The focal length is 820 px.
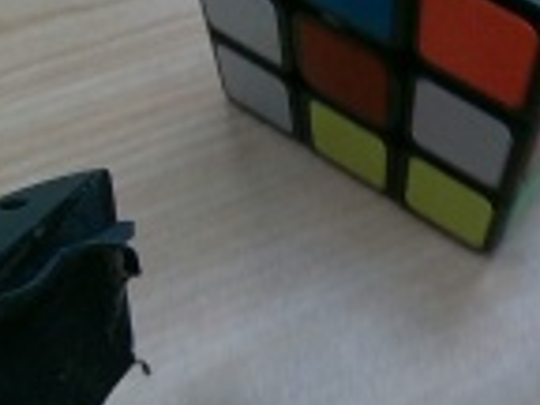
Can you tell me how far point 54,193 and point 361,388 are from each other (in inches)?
2.20

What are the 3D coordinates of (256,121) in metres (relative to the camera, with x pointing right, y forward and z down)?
(-0.002, 0.146, -0.014)

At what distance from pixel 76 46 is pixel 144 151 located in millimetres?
27

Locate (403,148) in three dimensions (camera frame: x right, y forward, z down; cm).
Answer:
(2.0, 12.0, -0.8)

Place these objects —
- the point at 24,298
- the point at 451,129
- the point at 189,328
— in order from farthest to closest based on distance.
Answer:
the point at 189,328 > the point at 451,129 > the point at 24,298

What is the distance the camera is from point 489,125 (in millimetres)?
101

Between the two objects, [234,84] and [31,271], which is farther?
[234,84]

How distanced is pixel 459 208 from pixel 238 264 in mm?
37

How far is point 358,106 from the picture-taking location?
0.392 feet

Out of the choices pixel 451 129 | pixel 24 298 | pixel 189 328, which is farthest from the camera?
pixel 189 328

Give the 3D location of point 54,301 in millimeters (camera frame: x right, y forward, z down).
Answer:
(-19, 81, 9)

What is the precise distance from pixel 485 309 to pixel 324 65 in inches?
1.78

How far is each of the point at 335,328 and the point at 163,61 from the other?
0.199 ft

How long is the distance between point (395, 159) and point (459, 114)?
0.069ft

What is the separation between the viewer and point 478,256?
0.129m

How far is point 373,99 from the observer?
0.116 m

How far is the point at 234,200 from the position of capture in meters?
0.139

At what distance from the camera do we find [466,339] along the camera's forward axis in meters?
0.123

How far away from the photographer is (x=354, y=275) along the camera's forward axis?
130 millimetres

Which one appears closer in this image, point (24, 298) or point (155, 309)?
point (24, 298)

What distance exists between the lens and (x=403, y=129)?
11.6cm

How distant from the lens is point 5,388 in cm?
7.5

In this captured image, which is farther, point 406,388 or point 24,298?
point 406,388
